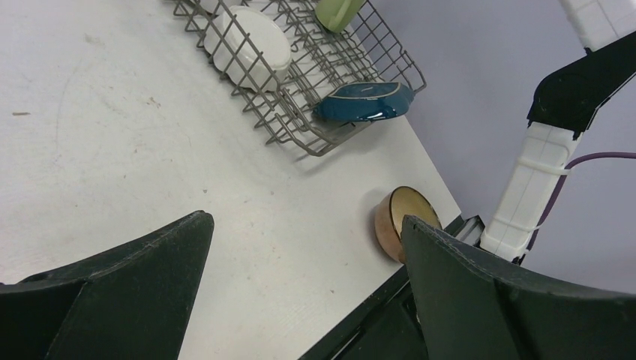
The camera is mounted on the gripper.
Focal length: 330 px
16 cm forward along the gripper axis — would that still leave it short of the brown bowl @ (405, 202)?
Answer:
yes
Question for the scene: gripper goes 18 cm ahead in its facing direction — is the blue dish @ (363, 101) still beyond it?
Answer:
yes
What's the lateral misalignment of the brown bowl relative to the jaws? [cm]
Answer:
right: 15.4
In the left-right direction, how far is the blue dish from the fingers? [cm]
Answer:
right: 7.7
